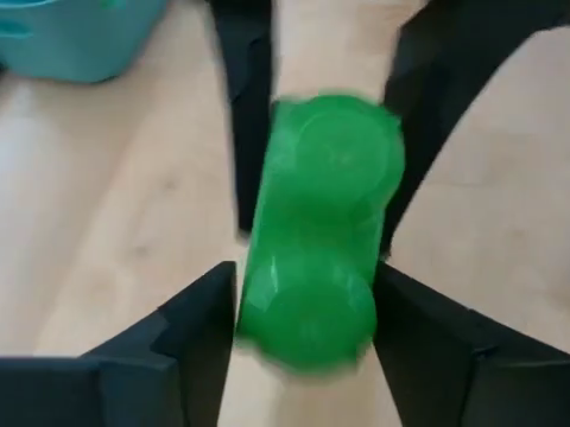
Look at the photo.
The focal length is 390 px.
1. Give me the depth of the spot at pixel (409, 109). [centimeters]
~9.7 centimeters
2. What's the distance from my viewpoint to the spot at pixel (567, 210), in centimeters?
~21.7 centimeters
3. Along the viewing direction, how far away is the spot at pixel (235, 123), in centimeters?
~9.9 centimeters
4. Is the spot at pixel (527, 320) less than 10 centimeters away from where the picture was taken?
Nope
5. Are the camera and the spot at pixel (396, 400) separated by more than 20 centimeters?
Nope
